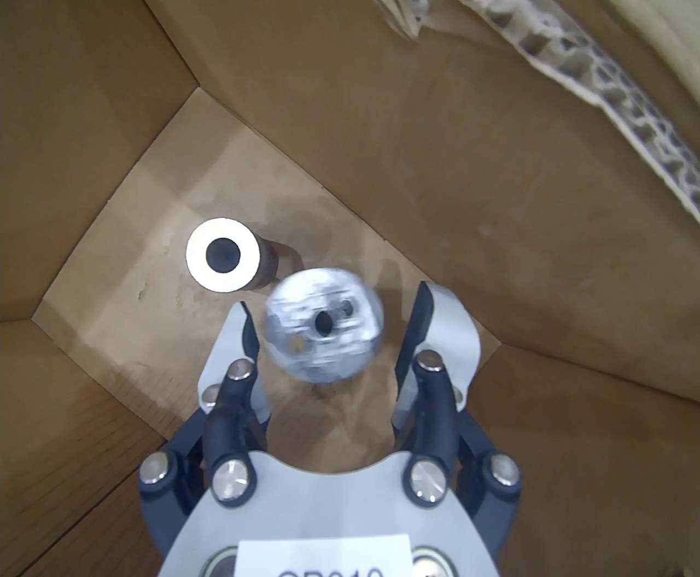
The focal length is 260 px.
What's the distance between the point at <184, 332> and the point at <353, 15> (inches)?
7.9 inches
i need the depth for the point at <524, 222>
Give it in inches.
3.0 inches
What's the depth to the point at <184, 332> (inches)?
7.5 inches
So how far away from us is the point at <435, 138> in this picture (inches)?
2.9 inches
